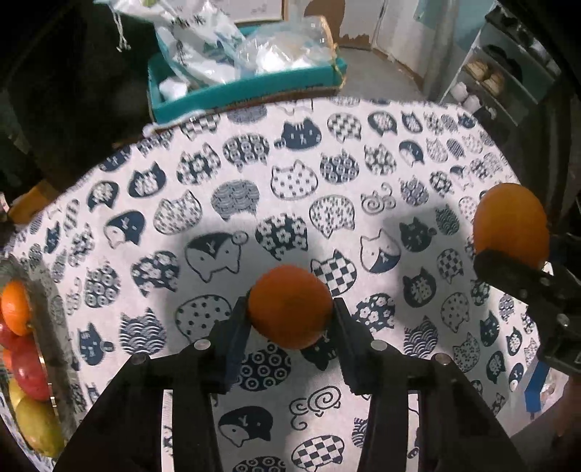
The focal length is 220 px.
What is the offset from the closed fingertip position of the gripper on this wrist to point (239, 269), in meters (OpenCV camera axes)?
(-0.036, -0.017, 0.030)

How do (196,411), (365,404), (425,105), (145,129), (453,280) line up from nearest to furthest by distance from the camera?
(196,411)
(365,404)
(453,280)
(425,105)
(145,129)

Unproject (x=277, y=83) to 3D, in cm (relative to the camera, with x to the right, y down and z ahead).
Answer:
(-1.8, -26.4, 29.4)

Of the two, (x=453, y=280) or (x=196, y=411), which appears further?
(x=453, y=280)

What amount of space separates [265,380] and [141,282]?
116mm

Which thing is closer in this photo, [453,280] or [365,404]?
[365,404]

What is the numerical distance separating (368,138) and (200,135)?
175 mm

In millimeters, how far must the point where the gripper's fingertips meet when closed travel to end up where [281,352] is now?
46

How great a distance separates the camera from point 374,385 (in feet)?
0.203

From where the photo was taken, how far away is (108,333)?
0.386 ft

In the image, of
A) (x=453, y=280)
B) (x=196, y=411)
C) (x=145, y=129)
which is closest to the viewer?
(x=196, y=411)

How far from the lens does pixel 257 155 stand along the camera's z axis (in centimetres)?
18.9

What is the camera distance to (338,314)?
103 mm

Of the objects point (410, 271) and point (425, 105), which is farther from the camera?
point (425, 105)

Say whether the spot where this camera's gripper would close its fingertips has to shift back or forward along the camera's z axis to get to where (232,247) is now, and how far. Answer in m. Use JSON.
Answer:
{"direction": "forward", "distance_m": 0.034}

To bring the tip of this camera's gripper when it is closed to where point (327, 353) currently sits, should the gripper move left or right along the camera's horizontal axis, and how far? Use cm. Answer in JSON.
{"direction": "right", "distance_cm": 2.9}

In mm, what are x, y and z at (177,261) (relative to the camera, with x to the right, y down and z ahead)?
(-85, 13, 154)

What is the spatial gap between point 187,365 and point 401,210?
8.44 inches

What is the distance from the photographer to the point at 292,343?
10.1 cm

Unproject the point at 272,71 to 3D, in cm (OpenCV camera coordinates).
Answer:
(-2.7, -29.7, 29.6)

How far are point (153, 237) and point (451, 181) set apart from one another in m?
0.330

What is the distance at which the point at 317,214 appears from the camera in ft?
0.614

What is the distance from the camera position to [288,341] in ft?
0.328

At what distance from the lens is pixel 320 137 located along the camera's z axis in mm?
203

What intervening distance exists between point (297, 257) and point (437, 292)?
0.139 metres

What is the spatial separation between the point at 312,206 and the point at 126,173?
0.180m

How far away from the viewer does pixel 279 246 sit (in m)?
0.173
